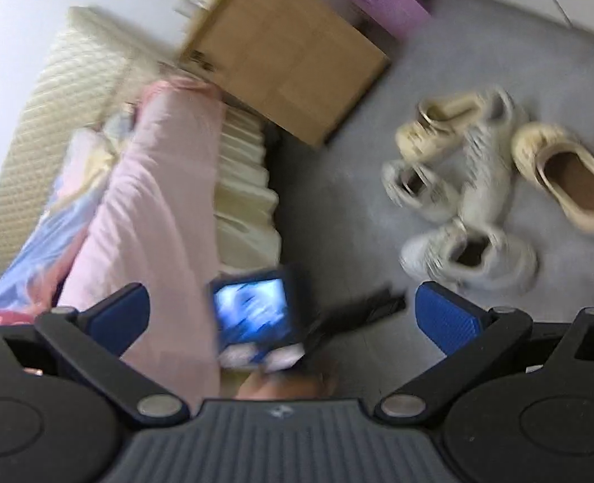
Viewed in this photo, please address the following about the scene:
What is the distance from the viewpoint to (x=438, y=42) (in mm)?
1107

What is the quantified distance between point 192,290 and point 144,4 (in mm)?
1266

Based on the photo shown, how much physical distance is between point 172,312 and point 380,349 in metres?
0.426

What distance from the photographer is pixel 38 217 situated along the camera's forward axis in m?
1.757

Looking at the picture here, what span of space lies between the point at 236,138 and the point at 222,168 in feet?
0.772

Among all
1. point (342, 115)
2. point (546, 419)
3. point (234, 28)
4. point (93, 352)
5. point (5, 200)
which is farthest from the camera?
point (5, 200)

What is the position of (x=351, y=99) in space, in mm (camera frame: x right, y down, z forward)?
(179, -457, 1291)

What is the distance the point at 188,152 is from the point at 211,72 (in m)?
0.296

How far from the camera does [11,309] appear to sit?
2.098 ft

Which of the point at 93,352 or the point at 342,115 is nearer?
the point at 93,352

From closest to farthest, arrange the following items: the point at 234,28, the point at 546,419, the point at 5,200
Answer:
1. the point at 546,419
2. the point at 234,28
3. the point at 5,200

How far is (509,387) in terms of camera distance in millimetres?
60

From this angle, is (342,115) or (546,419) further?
(342,115)

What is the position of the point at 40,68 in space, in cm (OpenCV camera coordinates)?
(-110.9, -71.3, 143.7)

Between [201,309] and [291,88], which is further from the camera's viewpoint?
[291,88]

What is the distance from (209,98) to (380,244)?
84.2 centimetres

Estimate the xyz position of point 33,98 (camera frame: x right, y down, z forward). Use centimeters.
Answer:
(-113.6, -58.3, 145.5)

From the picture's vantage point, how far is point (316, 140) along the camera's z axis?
4.459 feet

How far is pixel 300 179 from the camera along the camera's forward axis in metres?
1.456

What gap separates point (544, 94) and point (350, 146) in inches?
26.09

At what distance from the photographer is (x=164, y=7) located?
1382 millimetres

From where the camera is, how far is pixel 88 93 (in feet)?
4.797

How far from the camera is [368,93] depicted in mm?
1331
